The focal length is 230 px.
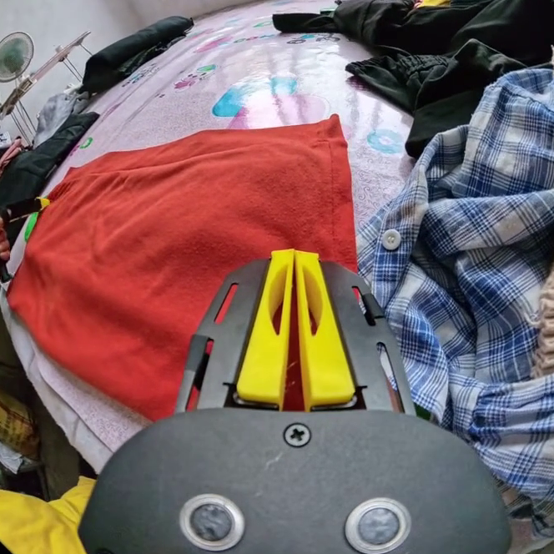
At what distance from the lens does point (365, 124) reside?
0.764ft

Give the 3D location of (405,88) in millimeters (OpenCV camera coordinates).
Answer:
(178, -263, 230)

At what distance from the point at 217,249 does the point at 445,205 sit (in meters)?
0.178

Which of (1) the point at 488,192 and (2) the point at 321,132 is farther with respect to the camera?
(2) the point at 321,132

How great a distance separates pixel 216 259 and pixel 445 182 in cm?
19.4

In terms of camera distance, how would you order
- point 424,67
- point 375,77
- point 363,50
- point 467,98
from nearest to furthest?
1. point 467,98
2. point 424,67
3. point 375,77
4. point 363,50

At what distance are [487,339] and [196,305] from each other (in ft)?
0.688

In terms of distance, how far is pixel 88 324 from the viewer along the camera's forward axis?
0.203 m

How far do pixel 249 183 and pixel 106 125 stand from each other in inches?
21.98

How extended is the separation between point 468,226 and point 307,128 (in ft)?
0.696

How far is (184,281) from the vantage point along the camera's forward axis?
0.188m

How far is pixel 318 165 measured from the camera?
200 millimetres

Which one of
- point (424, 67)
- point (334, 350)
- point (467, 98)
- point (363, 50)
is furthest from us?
point (363, 50)

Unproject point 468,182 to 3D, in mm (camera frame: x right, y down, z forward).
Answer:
(137, -65, 124)

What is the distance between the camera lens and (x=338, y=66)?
0.302 metres

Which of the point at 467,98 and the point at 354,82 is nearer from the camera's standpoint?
the point at 467,98

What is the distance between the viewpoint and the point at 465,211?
0.382 feet

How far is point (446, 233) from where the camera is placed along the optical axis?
0.129m

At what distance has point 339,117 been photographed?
246 millimetres

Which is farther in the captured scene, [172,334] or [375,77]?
[375,77]

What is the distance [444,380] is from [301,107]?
34.1cm

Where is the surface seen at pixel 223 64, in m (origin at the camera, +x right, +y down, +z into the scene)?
(-0.141, -0.500, 0.411)

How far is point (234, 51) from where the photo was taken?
1.448ft
